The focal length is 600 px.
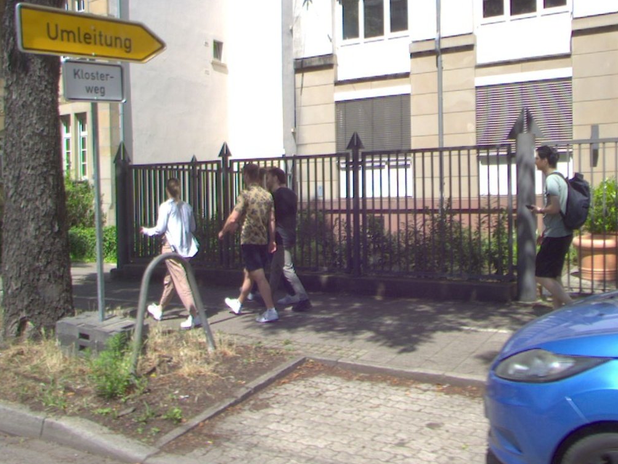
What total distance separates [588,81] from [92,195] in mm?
15538

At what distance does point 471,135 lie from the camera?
1368 cm

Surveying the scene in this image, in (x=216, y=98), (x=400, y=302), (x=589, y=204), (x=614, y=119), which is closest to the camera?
(x=589, y=204)

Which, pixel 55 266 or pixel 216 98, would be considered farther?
pixel 216 98

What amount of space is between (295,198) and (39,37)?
362 cm

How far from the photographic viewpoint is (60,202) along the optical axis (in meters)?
5.99

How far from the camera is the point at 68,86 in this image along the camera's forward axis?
5094 millimetres

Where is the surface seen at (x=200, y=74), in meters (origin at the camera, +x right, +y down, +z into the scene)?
(-4.18, -5.91, 23.73)

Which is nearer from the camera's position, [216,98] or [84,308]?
[84,308]

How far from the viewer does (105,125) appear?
20.4m

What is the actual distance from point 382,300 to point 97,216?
14963 millimetres

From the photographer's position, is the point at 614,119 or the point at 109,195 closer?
the point at 614,119

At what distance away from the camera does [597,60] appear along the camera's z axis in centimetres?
1213

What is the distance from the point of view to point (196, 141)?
23.6 meters

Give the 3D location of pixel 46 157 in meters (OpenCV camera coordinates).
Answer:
(-2.44, -0.68, 5.84)

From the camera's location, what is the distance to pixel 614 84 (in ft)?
39.2

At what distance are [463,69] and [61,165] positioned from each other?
33.4 feet

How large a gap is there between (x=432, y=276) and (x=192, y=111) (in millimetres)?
17134

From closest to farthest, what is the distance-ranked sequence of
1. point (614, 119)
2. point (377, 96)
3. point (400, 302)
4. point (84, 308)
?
point (400, 302) < point (84, 308) < point (614, 119) < point (377, 96)

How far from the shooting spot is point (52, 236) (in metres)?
6.01

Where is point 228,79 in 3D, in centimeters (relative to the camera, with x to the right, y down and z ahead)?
(-327, -605, 2509)

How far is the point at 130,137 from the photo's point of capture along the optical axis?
828 inches

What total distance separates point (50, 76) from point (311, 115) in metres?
10.6
